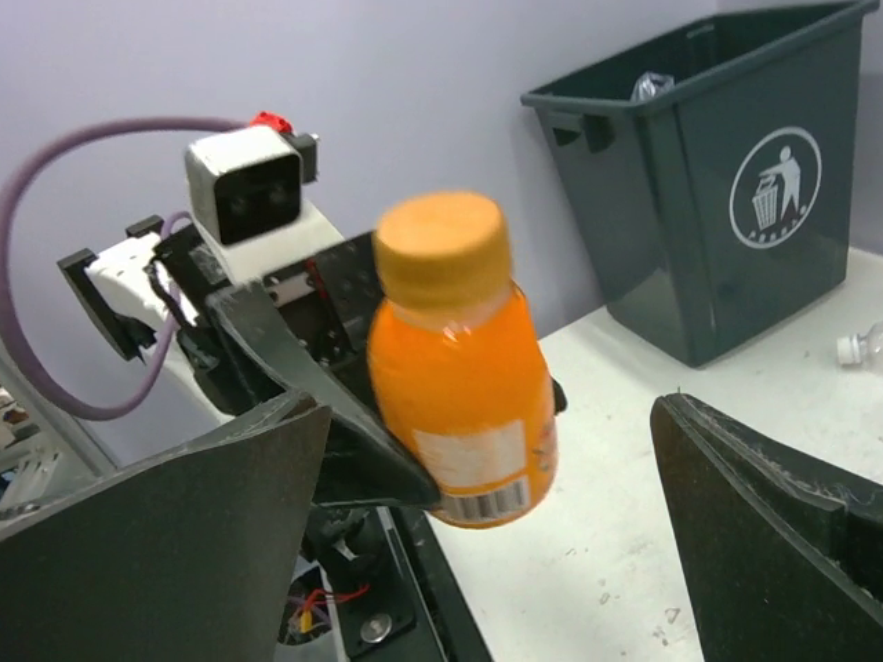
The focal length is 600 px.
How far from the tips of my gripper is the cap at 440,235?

5.0 centimeters

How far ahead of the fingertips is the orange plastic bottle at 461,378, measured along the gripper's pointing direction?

2.3 centimeters

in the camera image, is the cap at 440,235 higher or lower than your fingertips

higher

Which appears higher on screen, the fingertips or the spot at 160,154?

the spot at 160,154

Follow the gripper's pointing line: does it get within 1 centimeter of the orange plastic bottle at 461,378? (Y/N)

N

